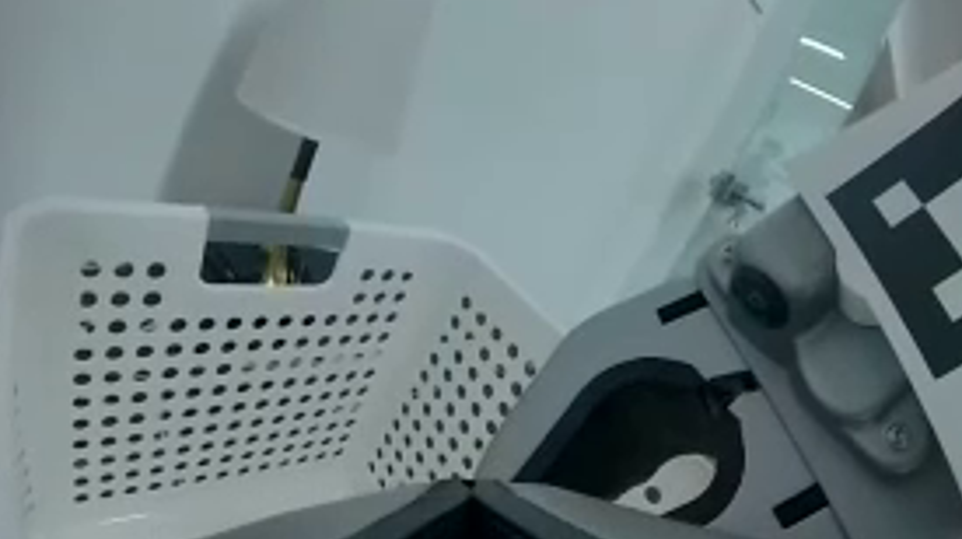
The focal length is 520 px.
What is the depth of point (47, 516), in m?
0.225
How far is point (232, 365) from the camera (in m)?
0.277
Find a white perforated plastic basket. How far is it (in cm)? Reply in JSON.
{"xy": [162, 407], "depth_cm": 25.9}
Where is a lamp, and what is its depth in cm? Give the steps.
Position in the image: (341, 47)
Opposite edges: (260, 36), (404, 108)
Size in pixels = √((404 − 260)² + (108 − 36)²) = 161 px
Physical size ≈ 13.8 cm
Distance from the camera = focal length × physical size / size in pixels = 520 × 13.8 / 161 = 44.6 cm
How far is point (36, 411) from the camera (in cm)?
20.2
